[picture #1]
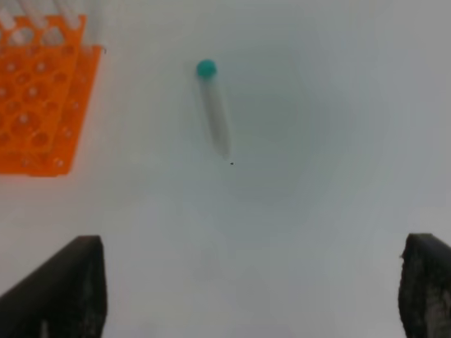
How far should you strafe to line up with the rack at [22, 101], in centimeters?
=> left 20.1
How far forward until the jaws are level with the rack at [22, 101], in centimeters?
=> 34.9
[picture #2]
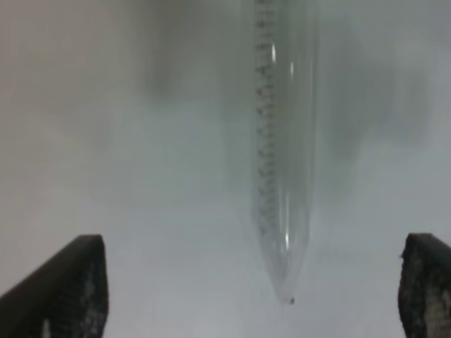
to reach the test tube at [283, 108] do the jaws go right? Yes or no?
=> Yes.
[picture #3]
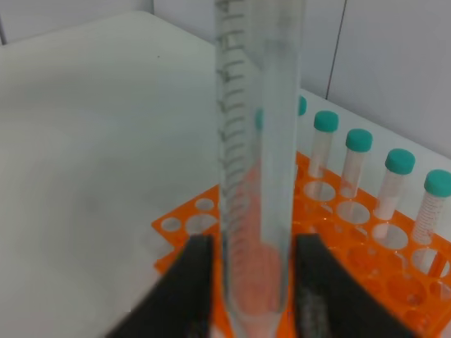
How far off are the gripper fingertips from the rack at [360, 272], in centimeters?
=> 26.8
